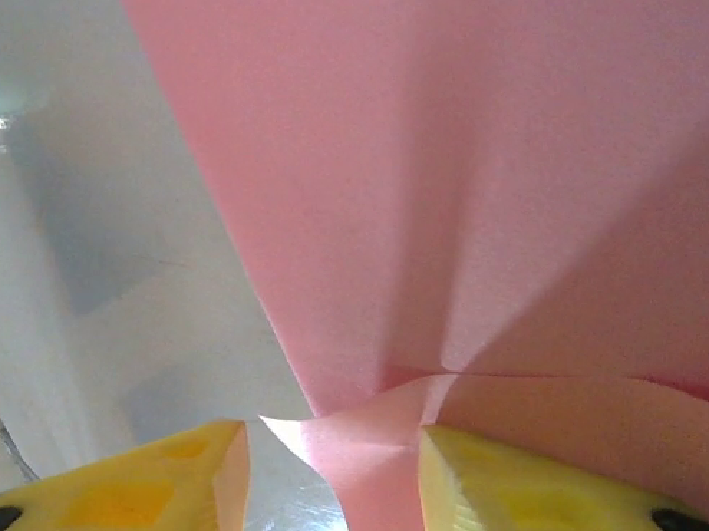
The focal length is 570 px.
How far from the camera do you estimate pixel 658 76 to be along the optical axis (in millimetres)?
49

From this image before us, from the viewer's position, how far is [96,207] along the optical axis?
5.67 inches

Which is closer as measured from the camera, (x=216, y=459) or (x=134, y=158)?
(x=216, y=459)

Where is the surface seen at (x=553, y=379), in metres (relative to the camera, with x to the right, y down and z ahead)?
(0.024, 0.014, 0.071)

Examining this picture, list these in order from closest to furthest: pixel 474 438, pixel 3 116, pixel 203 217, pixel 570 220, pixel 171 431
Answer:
pixel 570 220
pixel 474 438
pixel 203 217
pixel 3 116
pixel 171 431

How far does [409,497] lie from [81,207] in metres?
0.114

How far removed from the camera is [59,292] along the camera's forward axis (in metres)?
0.203

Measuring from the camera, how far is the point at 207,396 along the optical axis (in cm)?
15.0

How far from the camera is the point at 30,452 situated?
1.610 ft

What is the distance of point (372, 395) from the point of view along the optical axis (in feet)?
0.321

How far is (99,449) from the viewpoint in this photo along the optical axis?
0.278 metres

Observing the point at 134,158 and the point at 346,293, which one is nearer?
the point at 346,293

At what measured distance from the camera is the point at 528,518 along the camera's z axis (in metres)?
0.070

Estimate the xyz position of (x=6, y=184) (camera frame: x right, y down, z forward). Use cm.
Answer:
(-12.1, -2.8, 18.9)

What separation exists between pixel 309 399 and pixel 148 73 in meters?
0.069

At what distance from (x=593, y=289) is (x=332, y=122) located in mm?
39

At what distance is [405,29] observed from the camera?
0.205 ft

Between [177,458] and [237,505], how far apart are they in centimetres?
1.2

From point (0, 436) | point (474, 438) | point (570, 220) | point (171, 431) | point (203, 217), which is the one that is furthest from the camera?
point (0, 436)

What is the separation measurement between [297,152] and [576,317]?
44mm

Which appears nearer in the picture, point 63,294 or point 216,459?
point 216,459

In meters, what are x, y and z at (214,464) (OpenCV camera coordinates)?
(-0.019, 0.026, 0.075)

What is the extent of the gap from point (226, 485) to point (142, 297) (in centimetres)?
8.8
